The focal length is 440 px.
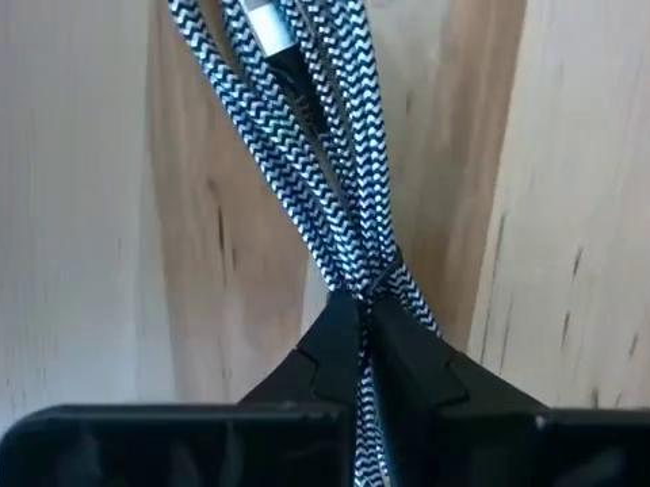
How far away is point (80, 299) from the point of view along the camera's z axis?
4.18 inches

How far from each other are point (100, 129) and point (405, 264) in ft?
0.248

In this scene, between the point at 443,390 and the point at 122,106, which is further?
the point at 122,106

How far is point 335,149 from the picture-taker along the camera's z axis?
0.095m

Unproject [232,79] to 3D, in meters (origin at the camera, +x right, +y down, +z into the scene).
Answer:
(-0.019, -0.034, 0.092)

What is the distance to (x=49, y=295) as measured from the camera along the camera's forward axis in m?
0.106

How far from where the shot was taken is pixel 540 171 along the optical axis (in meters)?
0.098

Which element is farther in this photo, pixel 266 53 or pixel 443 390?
pixel 266 53

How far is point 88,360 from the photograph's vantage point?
10.9 centimetres

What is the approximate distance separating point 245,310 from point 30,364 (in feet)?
0.189

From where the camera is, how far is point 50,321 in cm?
10.7

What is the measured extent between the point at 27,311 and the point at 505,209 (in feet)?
0.386

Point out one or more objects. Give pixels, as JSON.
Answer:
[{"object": "black-and-white braided cable", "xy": [320, 163]}]

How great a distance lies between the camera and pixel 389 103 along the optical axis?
9.6 cm

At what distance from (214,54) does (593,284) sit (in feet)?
0.328

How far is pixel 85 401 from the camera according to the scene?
4.38 inches

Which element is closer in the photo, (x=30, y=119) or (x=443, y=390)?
(x=443, y=390)

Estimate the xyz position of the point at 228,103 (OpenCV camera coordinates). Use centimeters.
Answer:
(-2.0, -3.0, 9.3)
